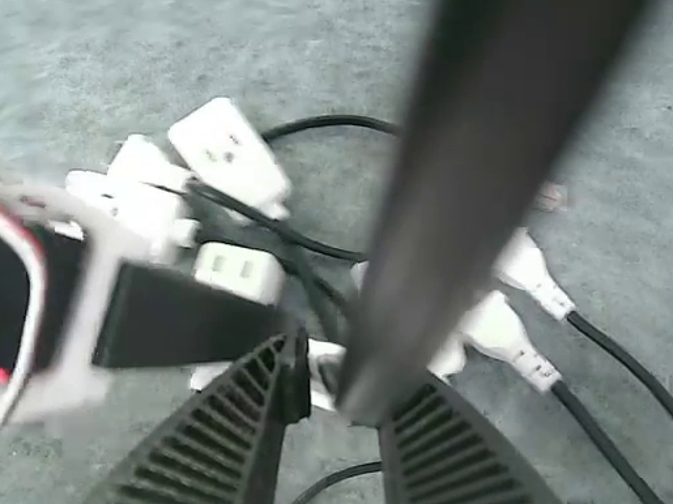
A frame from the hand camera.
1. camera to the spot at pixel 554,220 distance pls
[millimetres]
248 mm or so.
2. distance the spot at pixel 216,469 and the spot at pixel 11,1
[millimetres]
It's about 323 mm.
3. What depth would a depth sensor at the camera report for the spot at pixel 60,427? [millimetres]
239 mm or so.
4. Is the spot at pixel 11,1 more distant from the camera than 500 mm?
no
